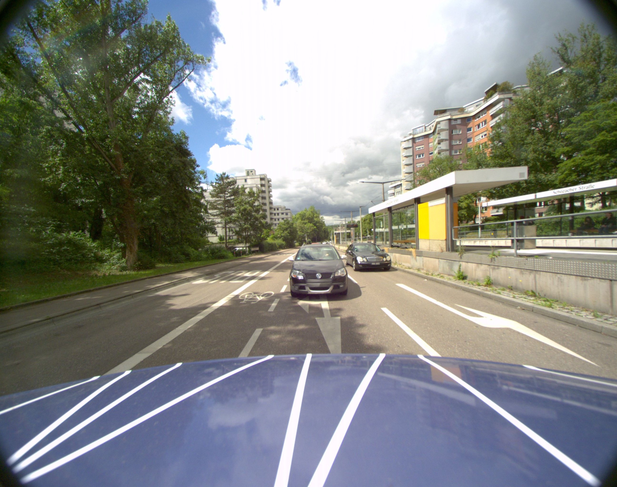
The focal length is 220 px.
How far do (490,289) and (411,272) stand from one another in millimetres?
4226

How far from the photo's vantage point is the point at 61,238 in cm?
1251

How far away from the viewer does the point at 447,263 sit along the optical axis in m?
7.74

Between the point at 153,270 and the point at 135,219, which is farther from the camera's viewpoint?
the point at 153,270

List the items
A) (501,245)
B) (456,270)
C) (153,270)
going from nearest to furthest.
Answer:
(501,245), (456,270), (153,270)

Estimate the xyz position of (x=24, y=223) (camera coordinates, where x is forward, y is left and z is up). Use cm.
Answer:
(856, 1125, 90)

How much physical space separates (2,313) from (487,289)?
12419 mm

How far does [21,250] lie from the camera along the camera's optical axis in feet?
33.0

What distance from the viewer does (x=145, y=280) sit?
31.9ft

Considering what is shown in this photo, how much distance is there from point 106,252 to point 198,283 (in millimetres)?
8544

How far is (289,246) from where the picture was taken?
2309 inches

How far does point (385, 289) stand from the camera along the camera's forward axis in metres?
7.35

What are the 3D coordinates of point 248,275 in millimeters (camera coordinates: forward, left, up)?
(11612, 3300, -1605)

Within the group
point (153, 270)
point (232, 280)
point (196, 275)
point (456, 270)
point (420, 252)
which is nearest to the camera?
point (456, 270)

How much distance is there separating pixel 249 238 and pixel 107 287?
75.5 feet

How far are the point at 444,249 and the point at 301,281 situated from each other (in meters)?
5.58

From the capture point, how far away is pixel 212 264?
662 inches

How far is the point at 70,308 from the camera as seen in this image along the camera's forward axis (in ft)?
19.1

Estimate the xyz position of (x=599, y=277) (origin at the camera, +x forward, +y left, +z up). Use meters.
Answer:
(3.64, -4.86, -0.53)

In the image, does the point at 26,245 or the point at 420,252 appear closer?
the point at 420,252

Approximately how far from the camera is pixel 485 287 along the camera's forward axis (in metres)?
5.97

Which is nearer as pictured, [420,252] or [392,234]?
[420,252]

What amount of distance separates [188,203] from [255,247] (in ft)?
54.1
